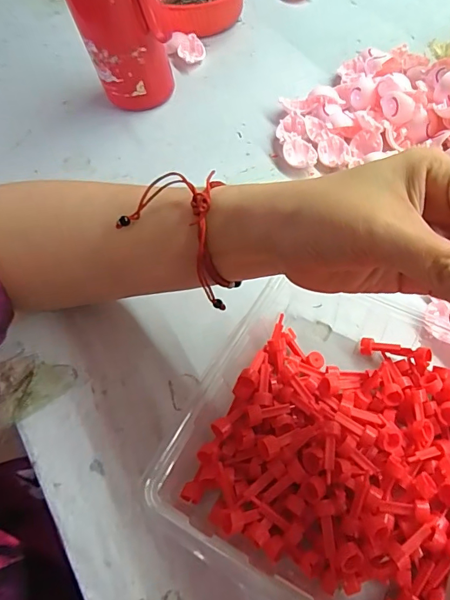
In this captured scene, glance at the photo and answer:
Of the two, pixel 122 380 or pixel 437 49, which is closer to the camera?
pixel 122 380

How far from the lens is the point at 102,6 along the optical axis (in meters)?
0.42

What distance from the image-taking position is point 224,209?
0.22 m

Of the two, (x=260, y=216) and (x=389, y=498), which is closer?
(x=260, y=216)

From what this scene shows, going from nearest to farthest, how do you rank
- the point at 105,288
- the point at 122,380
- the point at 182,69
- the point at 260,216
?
the point at 260,216 → the point at 105,288 → the point at 122,380 → the point at 182,69

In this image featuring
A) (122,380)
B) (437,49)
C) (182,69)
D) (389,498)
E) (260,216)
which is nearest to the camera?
(260,216)

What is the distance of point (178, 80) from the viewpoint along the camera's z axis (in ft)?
1.58

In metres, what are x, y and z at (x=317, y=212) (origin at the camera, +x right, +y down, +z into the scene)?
(0.042, -0.038, 0.178)

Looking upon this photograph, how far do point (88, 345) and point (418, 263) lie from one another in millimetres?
254

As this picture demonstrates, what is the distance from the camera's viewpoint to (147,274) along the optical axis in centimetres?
25.8

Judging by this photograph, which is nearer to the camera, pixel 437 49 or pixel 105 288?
pixel 105 288

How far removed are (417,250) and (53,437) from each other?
10.12 inches

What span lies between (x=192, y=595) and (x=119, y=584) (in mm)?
40

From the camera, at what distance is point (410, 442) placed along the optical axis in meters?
0.25

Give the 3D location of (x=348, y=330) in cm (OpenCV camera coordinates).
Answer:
(9.2, 2.1, 29.9)

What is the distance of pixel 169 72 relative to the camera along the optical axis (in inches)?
17.94

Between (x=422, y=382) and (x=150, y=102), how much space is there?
381 mm

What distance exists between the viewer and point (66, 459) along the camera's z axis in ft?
0.98

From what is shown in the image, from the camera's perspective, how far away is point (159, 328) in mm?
339

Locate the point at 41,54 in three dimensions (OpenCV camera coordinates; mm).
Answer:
(-206, -293, 542)

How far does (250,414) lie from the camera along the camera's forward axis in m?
0.27

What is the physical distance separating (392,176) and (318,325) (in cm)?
15.5

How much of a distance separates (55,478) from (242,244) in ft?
0.62
